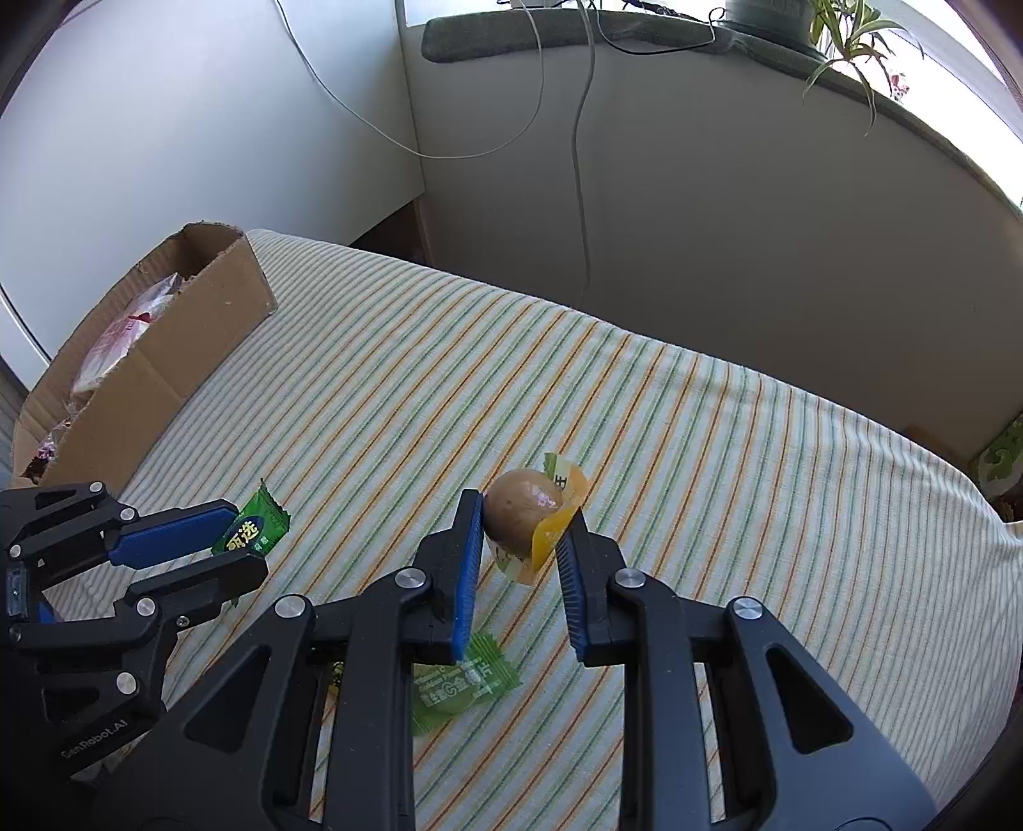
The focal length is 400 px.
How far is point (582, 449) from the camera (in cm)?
16.4
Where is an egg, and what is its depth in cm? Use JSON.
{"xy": [520, 497], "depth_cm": 9.9}
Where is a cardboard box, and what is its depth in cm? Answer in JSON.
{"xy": [225, 298], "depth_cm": 19.5}
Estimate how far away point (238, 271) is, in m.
0.196
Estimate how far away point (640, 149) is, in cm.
38.9
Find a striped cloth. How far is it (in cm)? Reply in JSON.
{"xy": [392, 385], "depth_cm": 19.1}
